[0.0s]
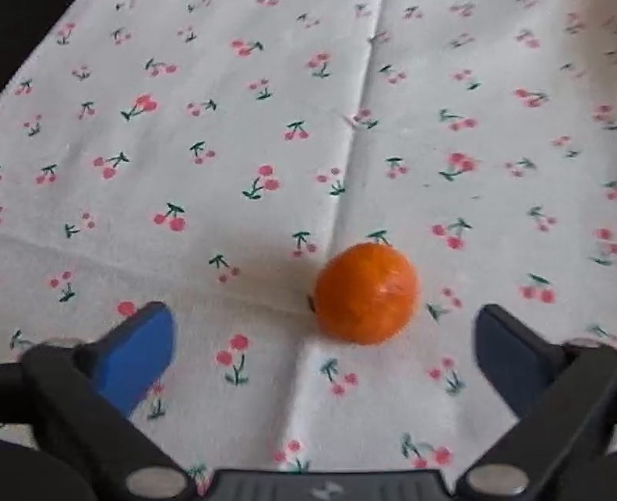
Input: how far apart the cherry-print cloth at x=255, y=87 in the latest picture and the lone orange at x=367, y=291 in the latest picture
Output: about 13.5 cm
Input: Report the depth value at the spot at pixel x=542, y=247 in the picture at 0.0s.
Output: about 23.3 cm
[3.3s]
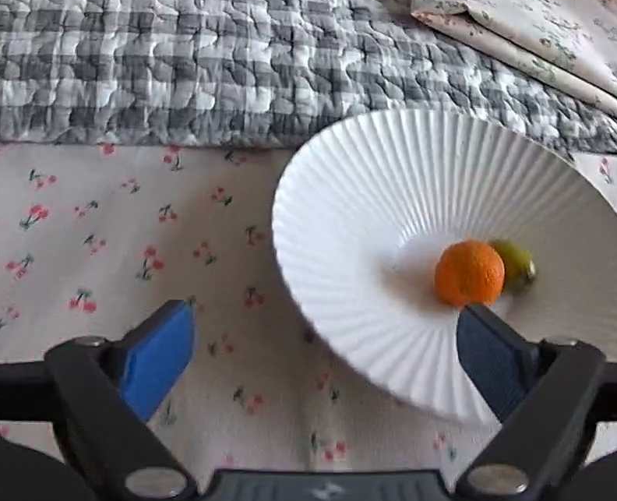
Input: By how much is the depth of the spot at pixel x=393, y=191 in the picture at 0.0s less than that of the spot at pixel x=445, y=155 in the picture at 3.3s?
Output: 10.8 cm
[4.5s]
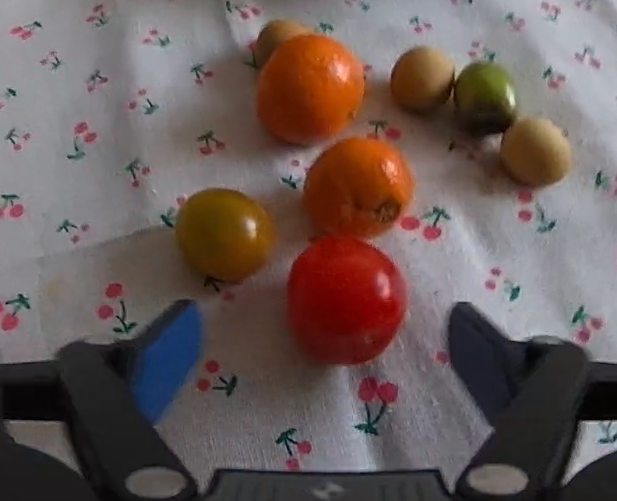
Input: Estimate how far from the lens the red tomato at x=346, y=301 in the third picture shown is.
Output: about 14.3 cm
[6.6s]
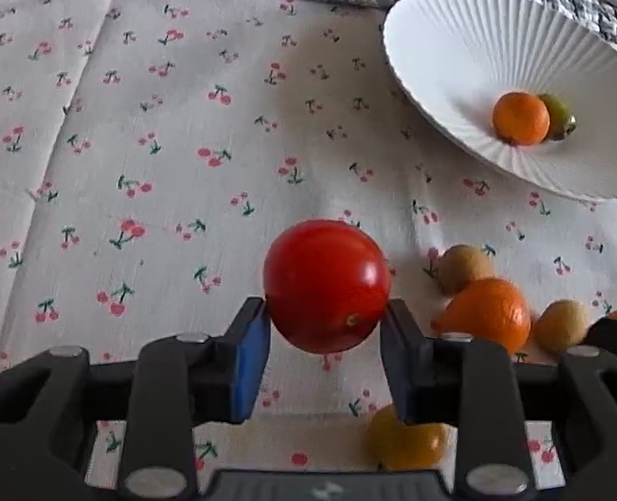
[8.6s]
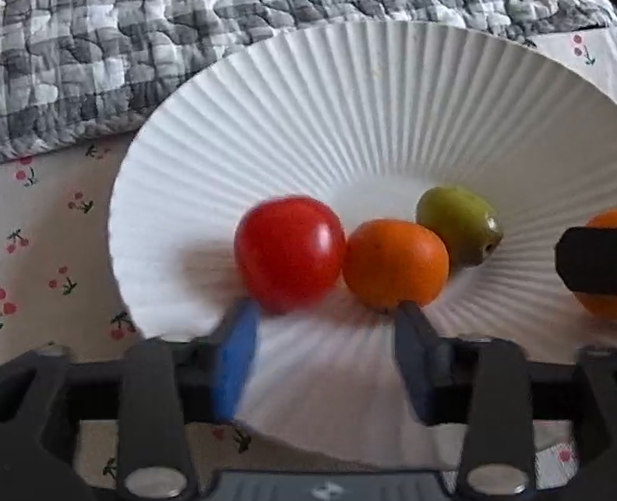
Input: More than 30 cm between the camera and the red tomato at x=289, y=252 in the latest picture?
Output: nope
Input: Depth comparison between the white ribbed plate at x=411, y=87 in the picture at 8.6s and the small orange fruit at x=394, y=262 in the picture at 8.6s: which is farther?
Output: the white ribbed plate
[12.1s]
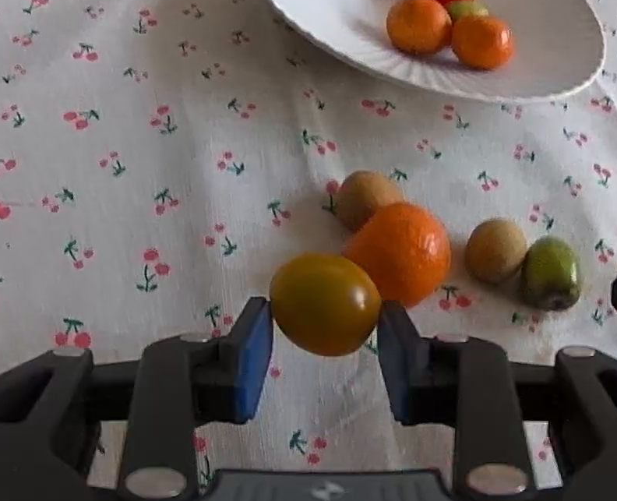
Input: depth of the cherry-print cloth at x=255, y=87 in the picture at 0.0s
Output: about 28.0 cm
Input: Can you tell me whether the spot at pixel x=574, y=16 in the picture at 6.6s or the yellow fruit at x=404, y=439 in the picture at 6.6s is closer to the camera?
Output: the yellow fruit at x=404, y=439 in the picture at 6.6s
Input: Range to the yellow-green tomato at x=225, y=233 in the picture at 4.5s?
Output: about 17.9 cm
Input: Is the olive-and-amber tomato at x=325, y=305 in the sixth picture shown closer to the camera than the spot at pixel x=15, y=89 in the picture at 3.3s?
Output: yep
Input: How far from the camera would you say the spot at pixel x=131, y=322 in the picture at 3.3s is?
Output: about 27.6 cm
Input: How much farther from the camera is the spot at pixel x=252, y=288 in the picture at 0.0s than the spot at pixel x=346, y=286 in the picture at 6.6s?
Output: 8.6 cm
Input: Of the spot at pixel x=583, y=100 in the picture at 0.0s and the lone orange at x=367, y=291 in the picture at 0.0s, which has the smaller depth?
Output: the lone orange at x=367, y=291 in the picture at 0.0s
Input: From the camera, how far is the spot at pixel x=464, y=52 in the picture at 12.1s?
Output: about 29.3 cm
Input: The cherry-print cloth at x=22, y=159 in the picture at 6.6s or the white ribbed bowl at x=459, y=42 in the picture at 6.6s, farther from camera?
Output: the white ribbed bowl
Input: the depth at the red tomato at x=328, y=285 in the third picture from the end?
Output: about 13.8 cm
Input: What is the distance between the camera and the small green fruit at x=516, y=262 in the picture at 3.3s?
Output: about 31.7 cm
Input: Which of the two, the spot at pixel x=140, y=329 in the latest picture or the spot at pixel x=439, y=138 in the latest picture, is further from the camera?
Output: the spot at pixel x=439, y=138 in the latest picture
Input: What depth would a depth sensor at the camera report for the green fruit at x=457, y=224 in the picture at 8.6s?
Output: about 21.0 cm
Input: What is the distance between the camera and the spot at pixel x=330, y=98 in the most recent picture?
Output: about 29.3 cm
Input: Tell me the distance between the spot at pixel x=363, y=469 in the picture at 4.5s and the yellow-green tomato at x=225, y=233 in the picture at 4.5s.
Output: about 8.3 cm
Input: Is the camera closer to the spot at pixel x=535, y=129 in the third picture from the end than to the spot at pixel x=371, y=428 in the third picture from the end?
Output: nope
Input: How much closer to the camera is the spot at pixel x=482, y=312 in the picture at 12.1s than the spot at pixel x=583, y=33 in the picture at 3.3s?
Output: 23.3 cm
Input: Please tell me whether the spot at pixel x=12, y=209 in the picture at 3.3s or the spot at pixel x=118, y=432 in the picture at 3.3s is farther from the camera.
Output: the spot at pixel x=12, y=209 in the picture at 3.3s
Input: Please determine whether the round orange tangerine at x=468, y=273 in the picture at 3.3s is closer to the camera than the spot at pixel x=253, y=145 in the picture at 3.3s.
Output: yep
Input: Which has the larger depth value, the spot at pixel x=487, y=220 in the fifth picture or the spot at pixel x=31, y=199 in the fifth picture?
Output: the spot at pixel x=31, y=199 in the fifth picture
